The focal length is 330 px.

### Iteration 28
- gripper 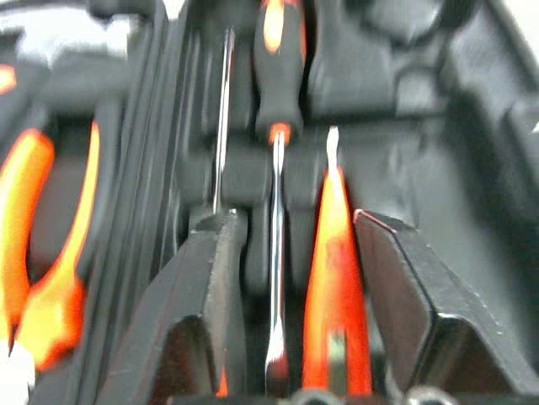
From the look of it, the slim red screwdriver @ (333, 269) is 9.7 cm from the camera.

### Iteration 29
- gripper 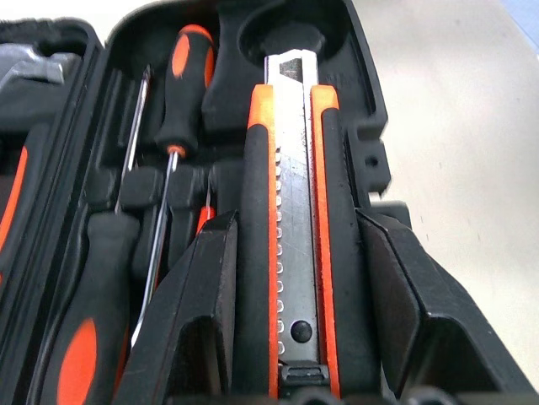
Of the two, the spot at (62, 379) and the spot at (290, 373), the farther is the spot at (62, 379).
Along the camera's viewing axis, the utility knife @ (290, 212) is 9.7 cm out.
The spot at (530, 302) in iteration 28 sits 10.0 cm from the camera.
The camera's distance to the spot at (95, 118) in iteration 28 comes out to 14.6 cm.
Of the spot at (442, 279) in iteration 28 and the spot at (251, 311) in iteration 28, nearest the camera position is the spot at (442, 279) in iteration 28.
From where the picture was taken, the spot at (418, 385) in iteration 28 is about 6.6 cm away.
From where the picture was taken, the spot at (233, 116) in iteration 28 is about 14.1 cm away.
